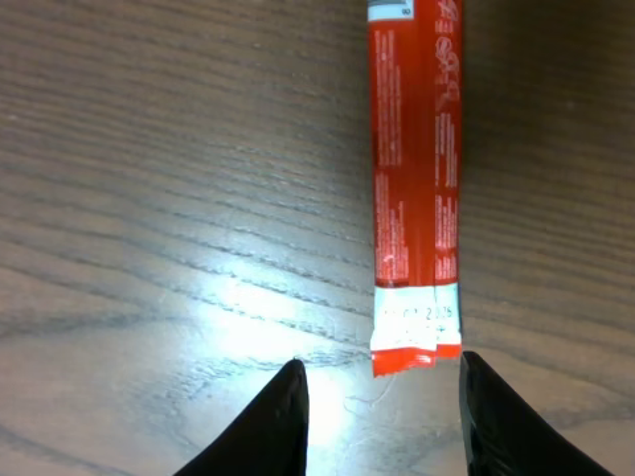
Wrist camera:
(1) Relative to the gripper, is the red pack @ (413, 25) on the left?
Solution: No
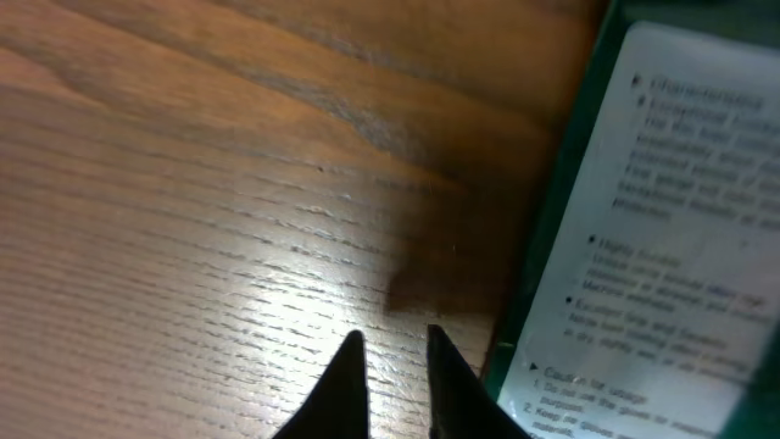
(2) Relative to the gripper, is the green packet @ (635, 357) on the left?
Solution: No
